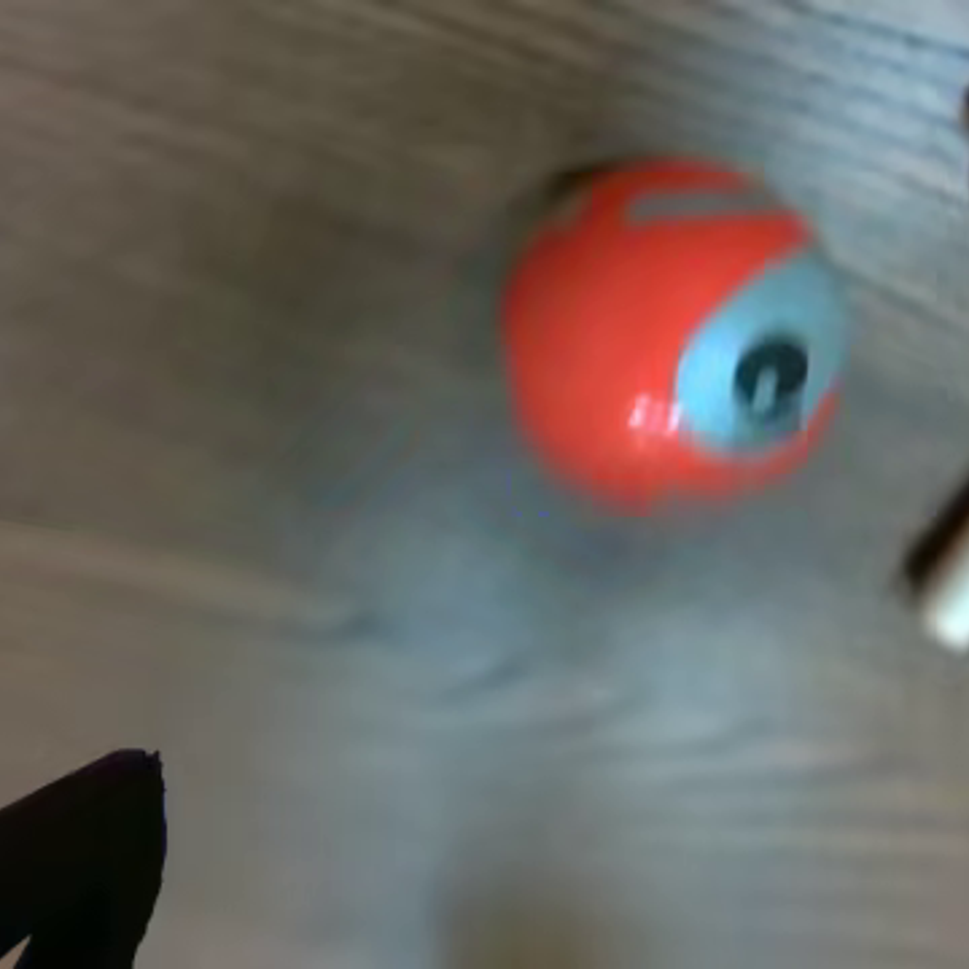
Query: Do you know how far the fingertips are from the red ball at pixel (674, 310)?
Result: I'd put it at 2.6 inches.
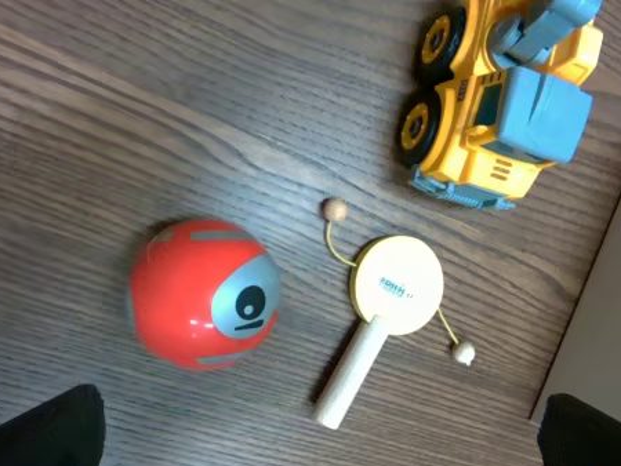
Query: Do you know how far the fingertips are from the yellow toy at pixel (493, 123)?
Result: I'd put it at 5.3 inches.
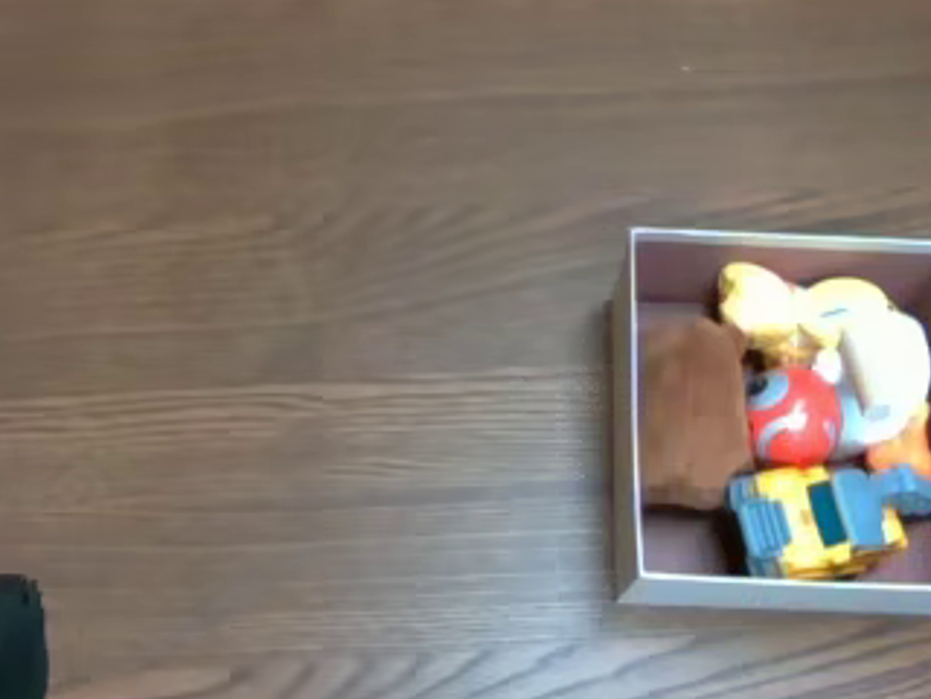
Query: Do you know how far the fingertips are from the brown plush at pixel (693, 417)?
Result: I'd put it at 16.0 inches.
